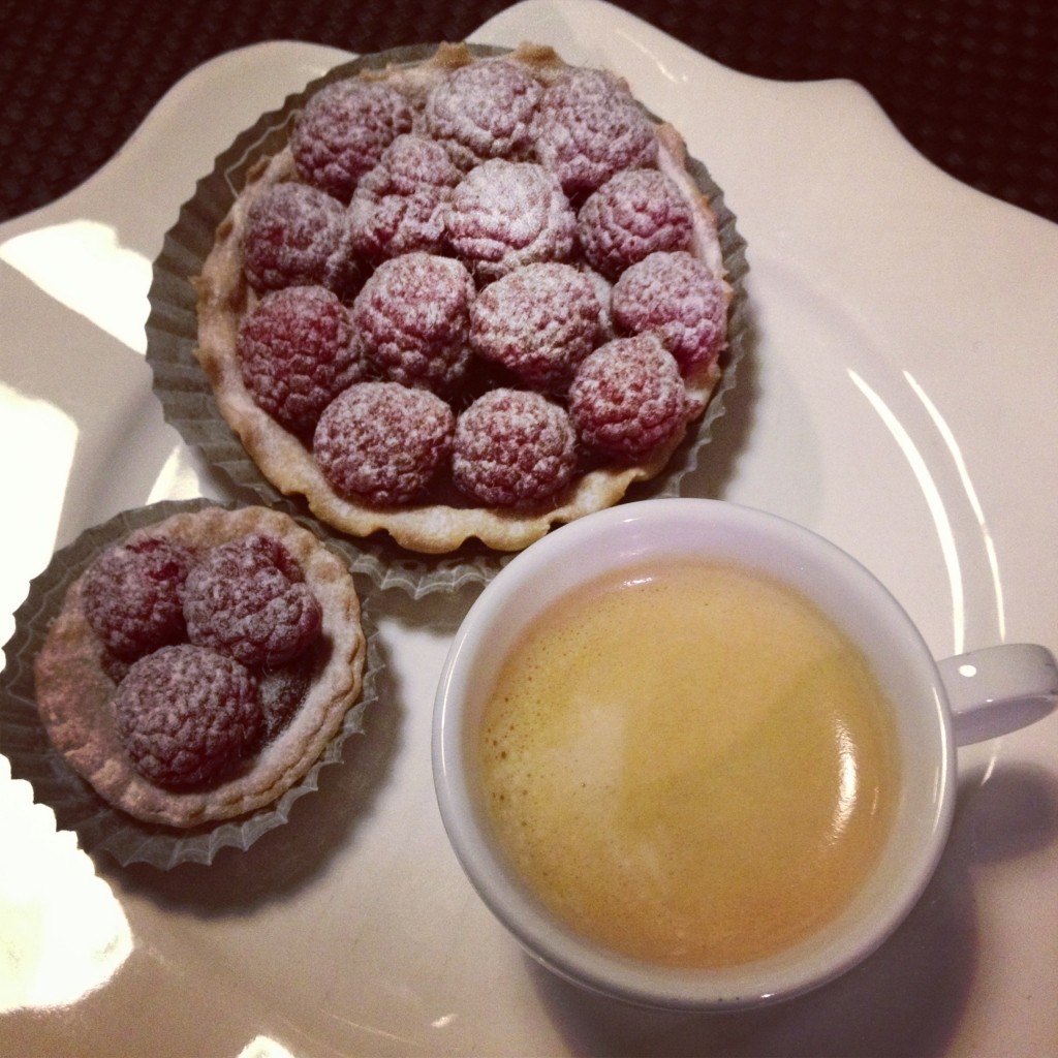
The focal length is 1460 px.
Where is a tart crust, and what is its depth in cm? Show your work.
Position in the image: (430, 515)
Edges: (218, 404), (730, 290)
Apparent size = √((730 − 218)² + (404 − 290)²) = 525 px
Physical size ≈ 7.5 cm
Distance = focal length × physical size / apparent size = 1460 × 7.5 / 525 = 20.9 cm
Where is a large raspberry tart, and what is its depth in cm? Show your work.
Position in the image: (465, 299)
Edges: (219, 408), (702, 188)
Apparent size = √((702 − 219)² + (408 − 188)²) = 531 px
Physical size ≈ 7.6 cm
Distance = focal length × physical size / apparent size = 1460 × 7.6 / 531 = 20.9 cm
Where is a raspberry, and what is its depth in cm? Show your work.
Position in the image: (187, 715)
Edges: (116, 713), (260, 716)
Apparent size = √((260 − 116)² + (716 − 713)²) = 144 px
Physical size ≈ 1.9 cm
Distance = focal length × physical size / apparent size = 1460 × 1.9 / 144 = 19.3 cm
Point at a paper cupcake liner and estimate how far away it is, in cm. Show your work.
Position in the image: (218, 434)
Edges: (150, 294), (709, 434)
Apparent size = √((709 − 150)² + (434 − 294)²) = 576 px
Physical size ≈ 8.5 cm
Distance = focal length × physical size / apparent size = 1460 × 8.5 / 576 = 21.5 cm
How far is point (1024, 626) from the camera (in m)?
0.203
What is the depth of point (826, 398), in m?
0.220
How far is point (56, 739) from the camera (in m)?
0.193
